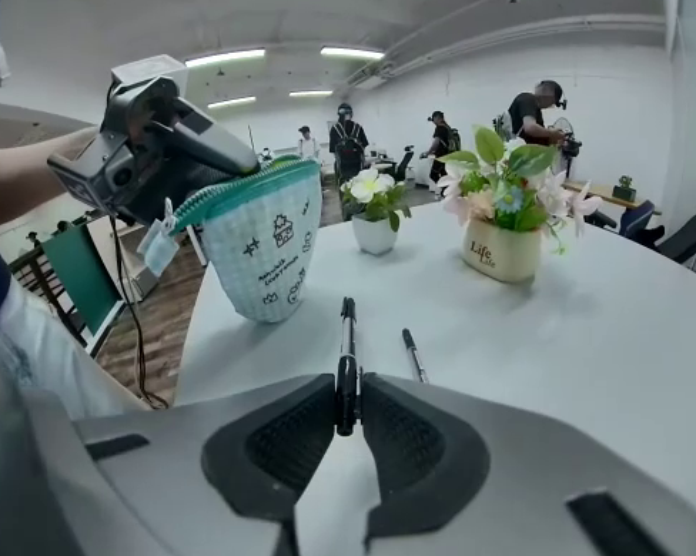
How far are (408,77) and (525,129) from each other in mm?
4186

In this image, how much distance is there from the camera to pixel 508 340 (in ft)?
0.642

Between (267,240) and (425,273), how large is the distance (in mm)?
245

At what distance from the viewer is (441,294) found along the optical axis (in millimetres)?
280

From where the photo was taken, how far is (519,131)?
1157 millimetres

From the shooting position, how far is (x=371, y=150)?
5087 millimetres

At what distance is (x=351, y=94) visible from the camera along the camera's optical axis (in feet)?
15.335

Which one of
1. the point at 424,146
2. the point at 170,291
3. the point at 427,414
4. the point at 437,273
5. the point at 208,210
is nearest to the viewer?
the point at 427,414

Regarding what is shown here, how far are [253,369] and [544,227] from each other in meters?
0.395

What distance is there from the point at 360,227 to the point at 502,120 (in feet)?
6.113

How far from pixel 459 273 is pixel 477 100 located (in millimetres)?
4349

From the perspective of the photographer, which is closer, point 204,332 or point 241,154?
point 241,154

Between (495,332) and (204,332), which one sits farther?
(204,332)

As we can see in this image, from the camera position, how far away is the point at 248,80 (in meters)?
3.676

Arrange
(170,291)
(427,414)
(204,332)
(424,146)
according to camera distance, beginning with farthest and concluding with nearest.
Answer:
(424,146) > (170,291) > (204,332) > (427,414)

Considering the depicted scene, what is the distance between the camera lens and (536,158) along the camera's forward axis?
7.34 inches

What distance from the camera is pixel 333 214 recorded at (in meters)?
3.582

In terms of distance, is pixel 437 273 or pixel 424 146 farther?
pixel 424 146

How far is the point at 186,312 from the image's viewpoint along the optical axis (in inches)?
62.44

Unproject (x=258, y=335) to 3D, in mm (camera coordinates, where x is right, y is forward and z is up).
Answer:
(-108, 249, -71)

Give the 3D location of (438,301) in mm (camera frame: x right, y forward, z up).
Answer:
(118, 268, -31)

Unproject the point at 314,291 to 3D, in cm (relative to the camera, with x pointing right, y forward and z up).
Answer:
(-5.0, 32.1, -2.0)

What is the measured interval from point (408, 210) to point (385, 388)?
33.3 cm
